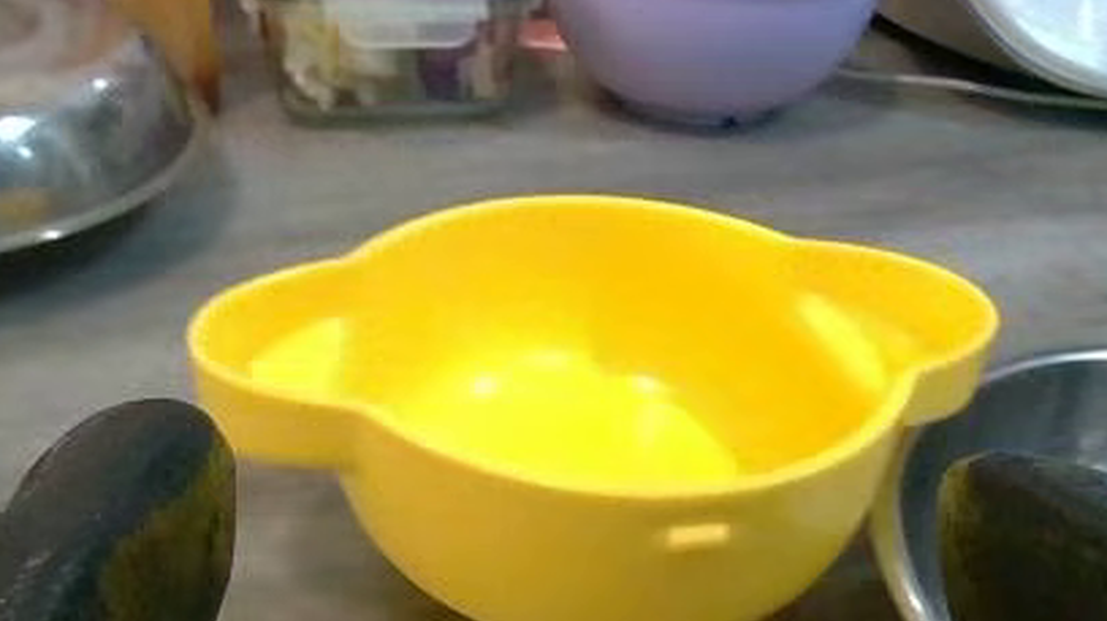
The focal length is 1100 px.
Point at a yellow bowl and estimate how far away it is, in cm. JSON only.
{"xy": [611, 418], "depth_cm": 24.5}
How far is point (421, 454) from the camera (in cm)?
16.3
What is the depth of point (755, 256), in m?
0.232
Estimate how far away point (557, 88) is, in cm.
47.7
